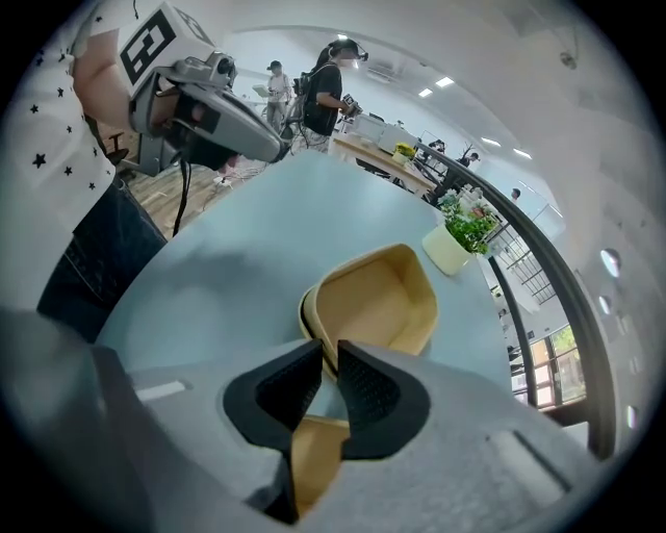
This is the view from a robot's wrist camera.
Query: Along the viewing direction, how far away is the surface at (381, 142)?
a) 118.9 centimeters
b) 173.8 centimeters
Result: a
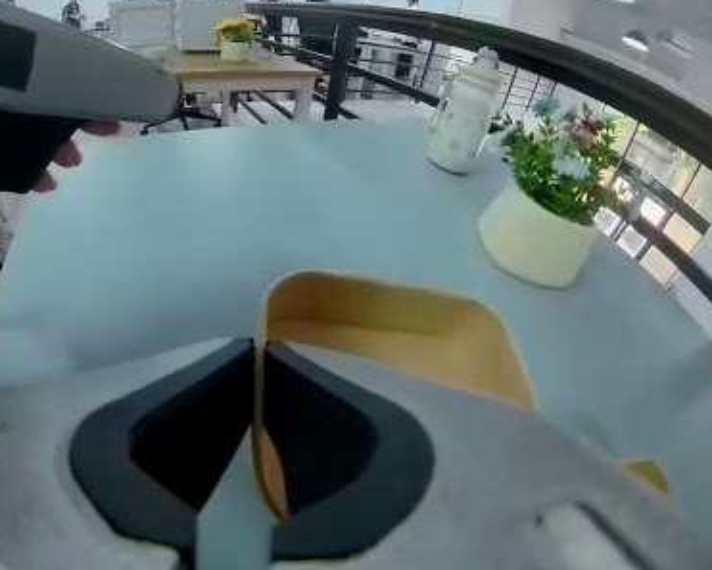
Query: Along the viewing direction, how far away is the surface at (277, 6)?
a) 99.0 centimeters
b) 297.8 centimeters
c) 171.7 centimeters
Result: a
